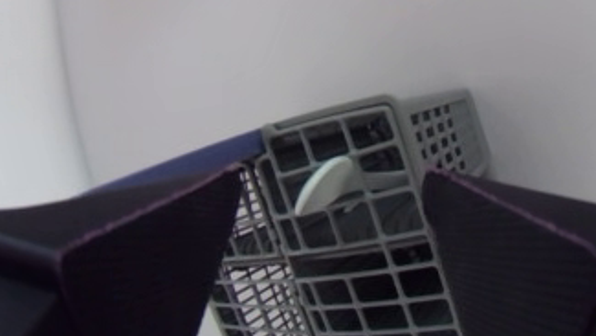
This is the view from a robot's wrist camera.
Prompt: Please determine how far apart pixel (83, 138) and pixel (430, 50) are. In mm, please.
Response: It comes to 515 mm.

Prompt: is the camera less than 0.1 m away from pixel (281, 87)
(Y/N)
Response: N

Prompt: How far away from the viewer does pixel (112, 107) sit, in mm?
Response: Maybe 487 mm.

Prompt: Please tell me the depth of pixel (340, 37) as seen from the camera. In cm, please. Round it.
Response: Around 28 cm.

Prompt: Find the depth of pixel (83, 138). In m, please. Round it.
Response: The depth is 0.56 m.

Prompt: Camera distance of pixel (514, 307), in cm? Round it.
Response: About 7 cm from the camera.

